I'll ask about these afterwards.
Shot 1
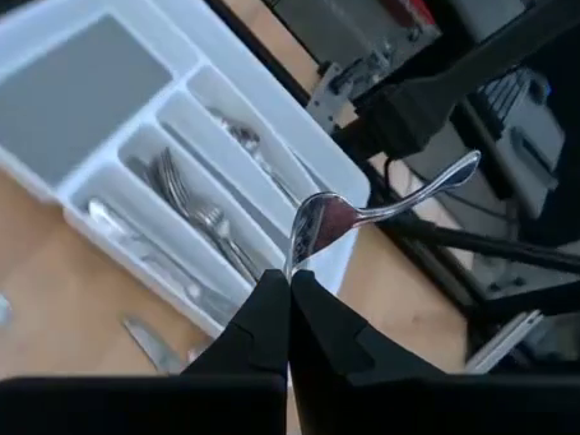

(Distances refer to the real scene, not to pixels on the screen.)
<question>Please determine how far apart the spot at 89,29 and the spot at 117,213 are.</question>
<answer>They're about 0.198 m apart.</answer>
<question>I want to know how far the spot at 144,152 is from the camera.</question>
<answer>The spot at 144,152 sits about 0.371 m away.</answer>
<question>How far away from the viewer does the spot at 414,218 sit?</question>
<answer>It's 0.623 m away.</answer>
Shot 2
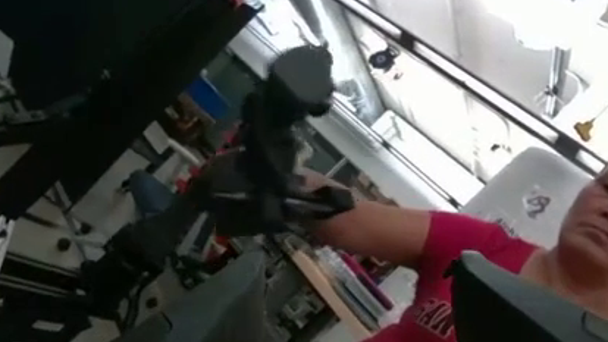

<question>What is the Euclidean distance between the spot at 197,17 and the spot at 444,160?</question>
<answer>About 4.775 m.</answer>
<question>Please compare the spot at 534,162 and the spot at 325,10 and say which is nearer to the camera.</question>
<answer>Going with the spot at 534,162.</answer>
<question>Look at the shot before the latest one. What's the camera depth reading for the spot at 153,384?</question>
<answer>About 0.034 m.</answer>
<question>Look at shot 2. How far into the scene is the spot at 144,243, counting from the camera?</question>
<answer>It's 0.692 m away.</answer>
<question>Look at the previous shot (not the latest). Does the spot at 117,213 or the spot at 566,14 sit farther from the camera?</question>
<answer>The spot at 566,14.</answer>
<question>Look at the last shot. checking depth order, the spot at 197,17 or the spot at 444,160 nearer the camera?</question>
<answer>The spot at 197,17.</answer>
